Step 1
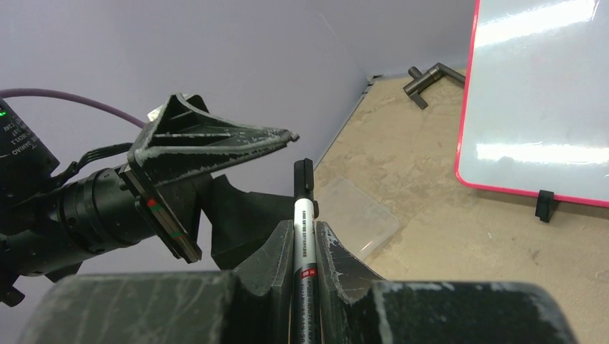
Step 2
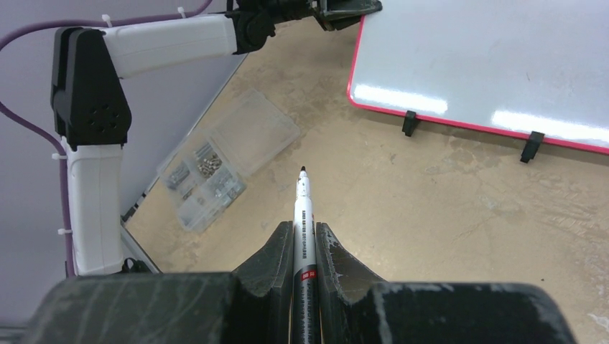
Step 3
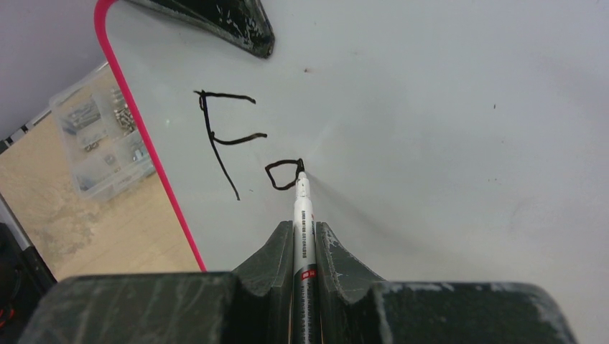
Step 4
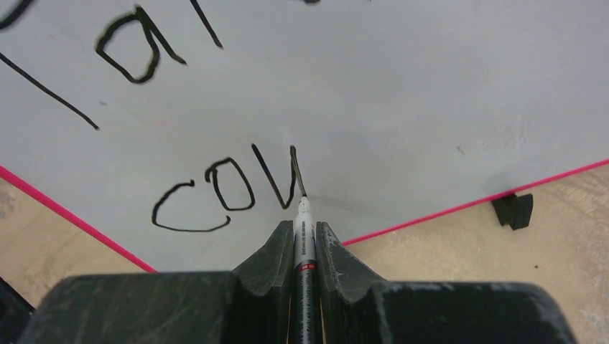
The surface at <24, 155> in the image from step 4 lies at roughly 15 cm from the camera.
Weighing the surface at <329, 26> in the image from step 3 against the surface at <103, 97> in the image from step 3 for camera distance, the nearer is the surface at <329, 26> in the image from step 3.
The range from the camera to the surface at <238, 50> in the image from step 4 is 13 cm.
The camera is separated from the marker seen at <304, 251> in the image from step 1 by 12 cm.
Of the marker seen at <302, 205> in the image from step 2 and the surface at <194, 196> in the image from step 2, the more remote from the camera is the surface at <194, 196> in the image from step 2.
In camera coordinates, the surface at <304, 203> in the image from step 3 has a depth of 15 cm.
